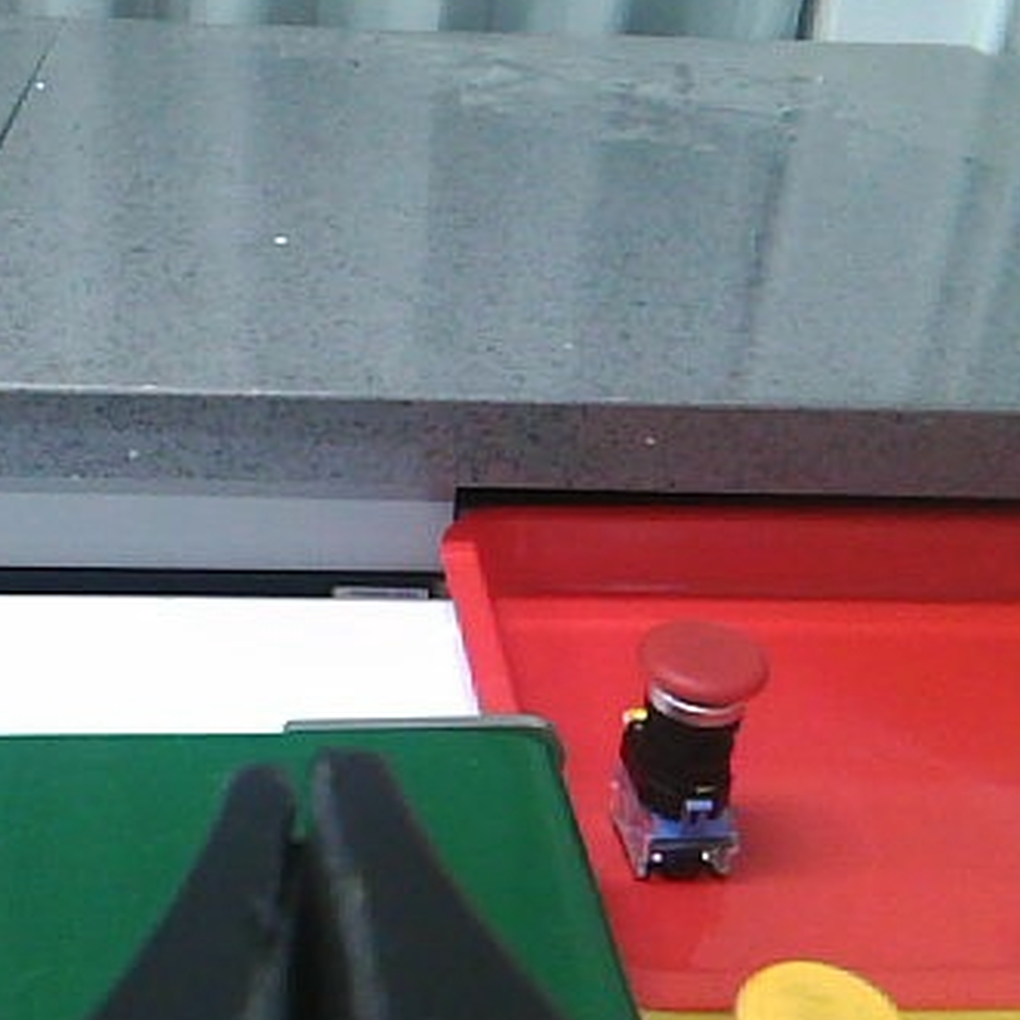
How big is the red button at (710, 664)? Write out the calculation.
Actual size ≈ 3.7 cm
Edges: (638, 652), (766, 674)
Size in pixels = √((766 − 638)² + (674 − 652)²) = 130 px
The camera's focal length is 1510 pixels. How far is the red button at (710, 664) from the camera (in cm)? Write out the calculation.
Distance = focal length × actual size ÷ size in pixels = 1510 × 3.7 ÷ 130 = 43.0 cm
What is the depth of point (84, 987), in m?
0.348
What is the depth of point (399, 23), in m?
1.119
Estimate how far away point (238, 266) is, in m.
0.680
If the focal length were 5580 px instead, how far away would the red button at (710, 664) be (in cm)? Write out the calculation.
Distance = focal length × actual size ÷ size in pixels = 5580 × 3.7 ÷ 130 = 158.8 cm
